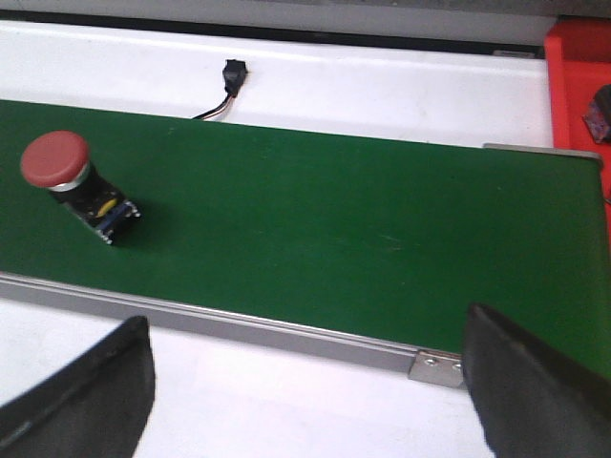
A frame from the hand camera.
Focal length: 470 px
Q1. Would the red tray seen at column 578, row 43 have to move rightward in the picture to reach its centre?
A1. No.

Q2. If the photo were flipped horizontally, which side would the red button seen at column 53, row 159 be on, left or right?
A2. Right.

